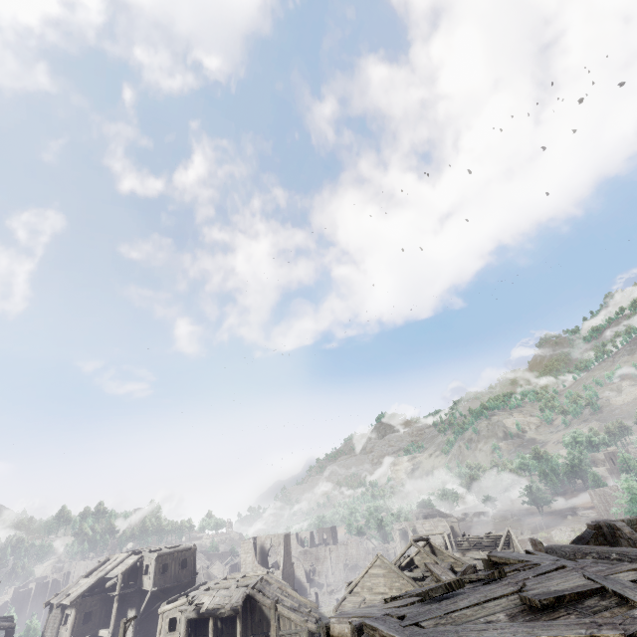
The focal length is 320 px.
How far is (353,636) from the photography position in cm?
547

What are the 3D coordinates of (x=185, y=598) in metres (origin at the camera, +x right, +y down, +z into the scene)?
(-11.23, 23.68, 26.92)

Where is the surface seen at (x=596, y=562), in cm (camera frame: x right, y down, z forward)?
(592, 520, 678)

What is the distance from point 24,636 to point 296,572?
4482 centimetres

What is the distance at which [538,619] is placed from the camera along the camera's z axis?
438 centimetres

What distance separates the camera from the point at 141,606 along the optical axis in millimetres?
33062

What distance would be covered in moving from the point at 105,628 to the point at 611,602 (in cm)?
4629

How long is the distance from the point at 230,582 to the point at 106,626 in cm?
1312

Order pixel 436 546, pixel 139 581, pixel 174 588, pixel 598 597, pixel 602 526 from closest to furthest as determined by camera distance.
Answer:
pixel 598 597 → pixel 602 526 → pixel 139 581 → pixel 174 588 → pixel 436 546

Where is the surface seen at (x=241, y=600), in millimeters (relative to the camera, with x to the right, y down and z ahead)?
(-6410, 23450, 26469)

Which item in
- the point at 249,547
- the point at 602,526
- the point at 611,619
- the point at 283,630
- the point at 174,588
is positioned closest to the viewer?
the point at 611,619

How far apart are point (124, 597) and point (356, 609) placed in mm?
41606

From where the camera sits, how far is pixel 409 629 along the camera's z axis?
458 cm

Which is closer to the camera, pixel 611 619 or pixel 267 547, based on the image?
pixel 611 619

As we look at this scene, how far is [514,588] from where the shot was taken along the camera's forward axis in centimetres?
538

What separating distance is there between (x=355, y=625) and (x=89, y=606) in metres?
42.2

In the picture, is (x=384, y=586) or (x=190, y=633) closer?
(x=190, y=633)

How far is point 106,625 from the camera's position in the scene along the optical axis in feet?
106

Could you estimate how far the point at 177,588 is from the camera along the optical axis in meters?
34.9

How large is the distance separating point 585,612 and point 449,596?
2.17 meters

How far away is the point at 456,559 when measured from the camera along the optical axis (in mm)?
38594

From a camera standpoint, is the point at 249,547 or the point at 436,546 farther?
the point at 249,547

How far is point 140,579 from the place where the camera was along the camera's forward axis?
33844 mm
